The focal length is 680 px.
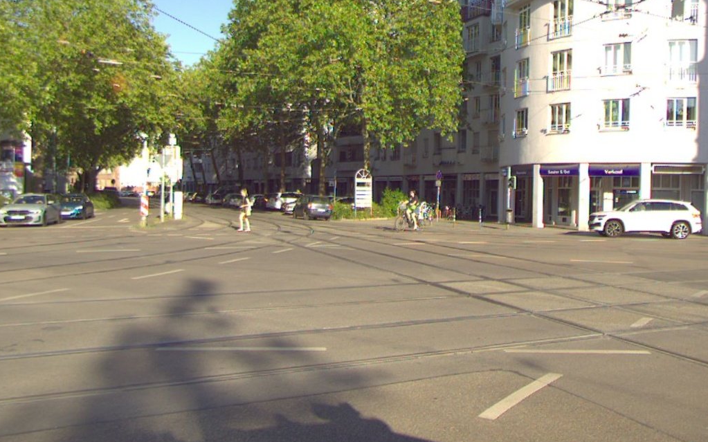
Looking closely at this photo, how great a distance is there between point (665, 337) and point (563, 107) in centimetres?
3093

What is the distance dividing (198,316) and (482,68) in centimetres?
4745

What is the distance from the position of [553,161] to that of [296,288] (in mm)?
29249

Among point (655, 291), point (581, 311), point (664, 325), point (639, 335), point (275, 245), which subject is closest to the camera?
point (639, 335)

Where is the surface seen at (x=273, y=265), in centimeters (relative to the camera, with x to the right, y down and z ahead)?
(-149, 79, 1280)

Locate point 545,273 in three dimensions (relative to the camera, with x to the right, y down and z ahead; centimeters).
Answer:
(347, 92, 1228)

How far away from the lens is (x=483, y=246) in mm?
17887

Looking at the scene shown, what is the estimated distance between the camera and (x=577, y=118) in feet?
116

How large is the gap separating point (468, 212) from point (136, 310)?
1436 inches

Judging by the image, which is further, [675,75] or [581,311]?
[675,75]

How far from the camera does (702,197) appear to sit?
3307 centimetres

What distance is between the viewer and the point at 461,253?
15.8 m

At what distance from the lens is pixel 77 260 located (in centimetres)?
1334

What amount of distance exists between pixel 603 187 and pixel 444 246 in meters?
23.4

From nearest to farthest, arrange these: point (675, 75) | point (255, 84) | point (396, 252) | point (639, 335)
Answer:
point (639, 335)
point (396, 252)
point (675, 75)
point (255, 84)

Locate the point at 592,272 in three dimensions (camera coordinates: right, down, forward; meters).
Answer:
(4.43, 0.92, 12.54)

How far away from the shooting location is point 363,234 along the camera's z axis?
21.6m

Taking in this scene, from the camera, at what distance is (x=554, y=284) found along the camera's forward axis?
431 inches

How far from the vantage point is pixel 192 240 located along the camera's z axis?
1843cm

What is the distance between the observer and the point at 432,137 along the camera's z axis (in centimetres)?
6079

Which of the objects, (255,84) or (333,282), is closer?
(333,282)

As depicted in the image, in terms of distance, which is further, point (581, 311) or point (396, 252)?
point (396, 252)

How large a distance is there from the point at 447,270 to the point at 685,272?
4.67 m
